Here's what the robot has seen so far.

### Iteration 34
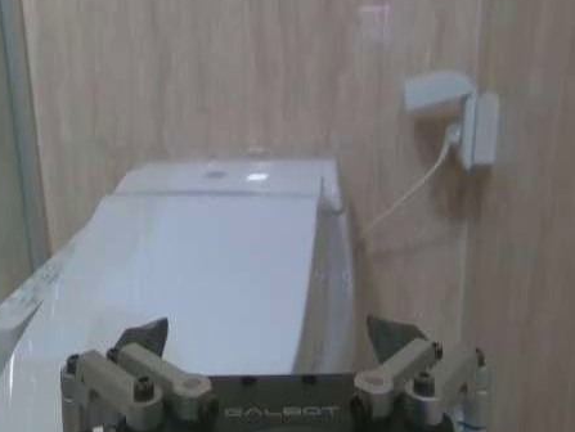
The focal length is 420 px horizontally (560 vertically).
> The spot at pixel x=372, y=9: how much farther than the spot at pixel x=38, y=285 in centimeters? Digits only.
20.3

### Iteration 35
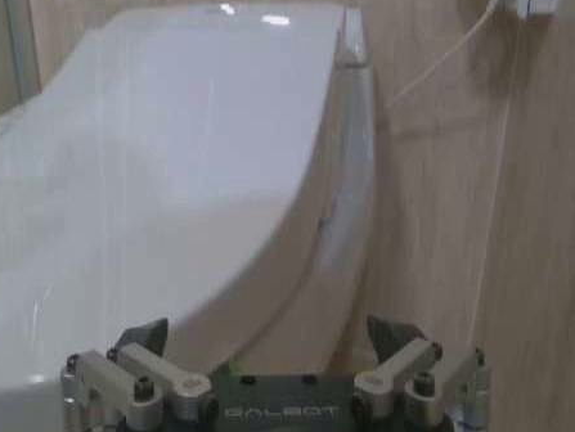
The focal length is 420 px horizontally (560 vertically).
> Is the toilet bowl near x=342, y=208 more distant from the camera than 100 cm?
no
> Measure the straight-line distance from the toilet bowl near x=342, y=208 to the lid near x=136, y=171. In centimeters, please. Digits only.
27.5
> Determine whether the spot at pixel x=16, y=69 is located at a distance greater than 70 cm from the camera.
yes

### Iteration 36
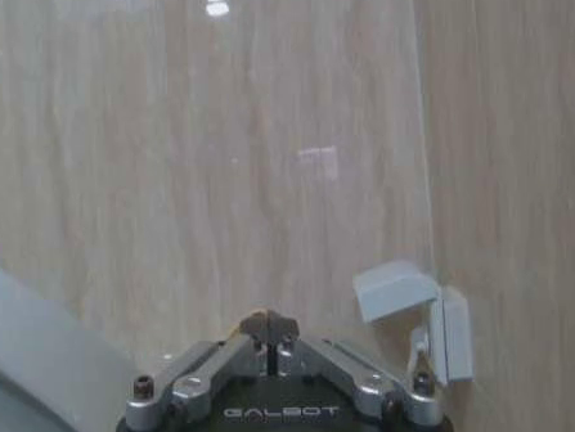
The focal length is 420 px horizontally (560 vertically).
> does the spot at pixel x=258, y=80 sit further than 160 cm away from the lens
no
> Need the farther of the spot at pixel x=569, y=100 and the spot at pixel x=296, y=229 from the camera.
spot at pixel x=296, y=229
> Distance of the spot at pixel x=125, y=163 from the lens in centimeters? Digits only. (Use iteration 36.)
75.9

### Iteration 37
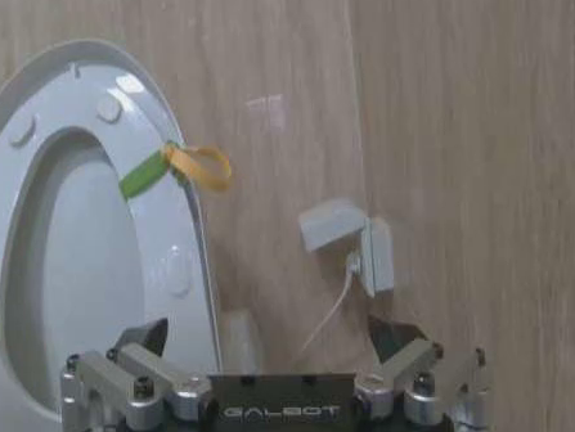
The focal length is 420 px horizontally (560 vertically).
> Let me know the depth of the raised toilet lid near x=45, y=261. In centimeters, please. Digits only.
58.0
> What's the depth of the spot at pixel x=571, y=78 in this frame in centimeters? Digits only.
29.1
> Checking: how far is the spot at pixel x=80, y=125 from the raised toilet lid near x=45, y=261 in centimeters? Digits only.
16.0
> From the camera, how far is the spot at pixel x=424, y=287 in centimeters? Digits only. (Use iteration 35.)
80.5
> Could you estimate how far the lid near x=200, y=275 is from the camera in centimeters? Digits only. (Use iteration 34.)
57.8
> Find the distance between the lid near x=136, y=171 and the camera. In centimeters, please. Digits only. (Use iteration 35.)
39.0
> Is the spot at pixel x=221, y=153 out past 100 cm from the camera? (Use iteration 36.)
no
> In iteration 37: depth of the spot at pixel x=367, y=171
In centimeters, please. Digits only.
83.1
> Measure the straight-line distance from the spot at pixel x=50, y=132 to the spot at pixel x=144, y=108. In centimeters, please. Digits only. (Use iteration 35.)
11.1
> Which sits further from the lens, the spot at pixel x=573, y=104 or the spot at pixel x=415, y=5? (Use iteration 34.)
spot at pixel x=415, y=5
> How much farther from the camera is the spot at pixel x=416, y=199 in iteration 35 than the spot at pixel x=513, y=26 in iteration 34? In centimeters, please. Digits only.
10.9
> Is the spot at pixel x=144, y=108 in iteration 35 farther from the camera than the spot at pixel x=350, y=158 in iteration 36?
no
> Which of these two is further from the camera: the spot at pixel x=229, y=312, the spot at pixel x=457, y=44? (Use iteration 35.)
spot at pixel x=457, y=44
